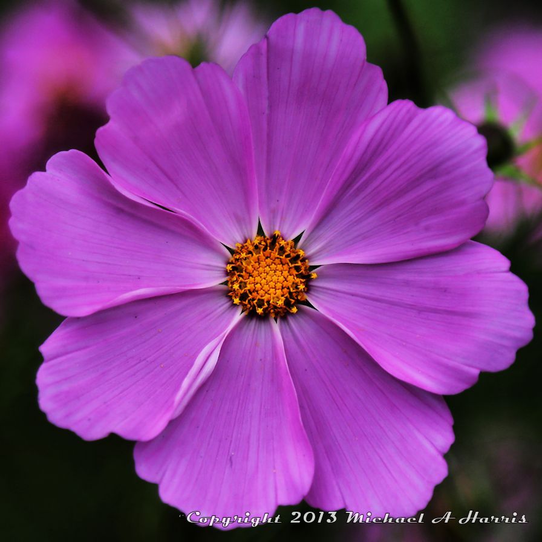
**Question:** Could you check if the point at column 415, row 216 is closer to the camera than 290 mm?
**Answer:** Yes

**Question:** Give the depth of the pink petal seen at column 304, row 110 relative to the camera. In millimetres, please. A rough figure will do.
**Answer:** 135

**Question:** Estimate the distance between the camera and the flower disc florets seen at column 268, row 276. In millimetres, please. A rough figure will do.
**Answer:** 142

